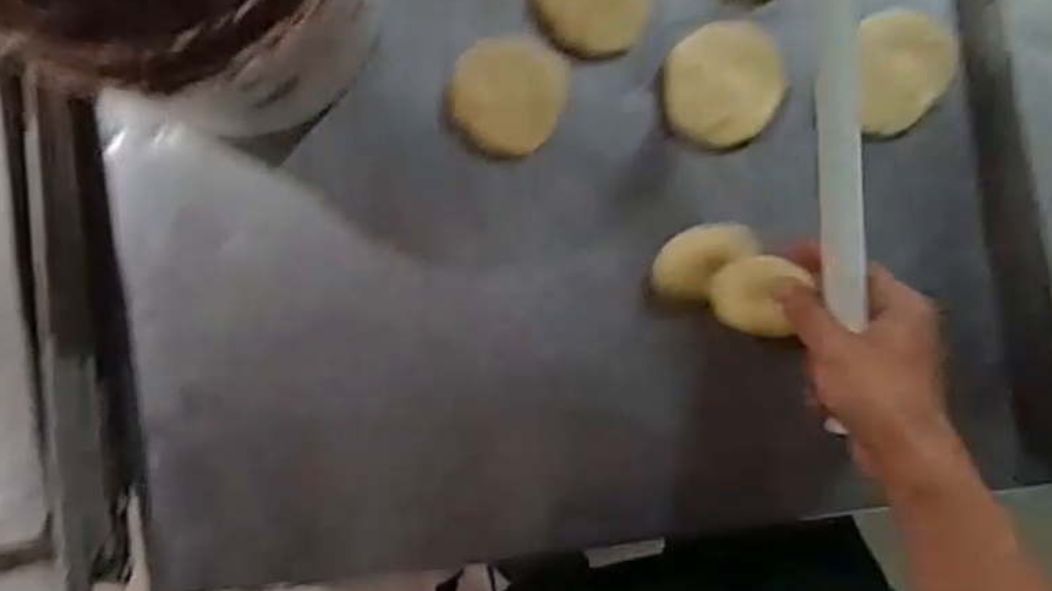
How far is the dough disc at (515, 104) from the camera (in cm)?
54.2
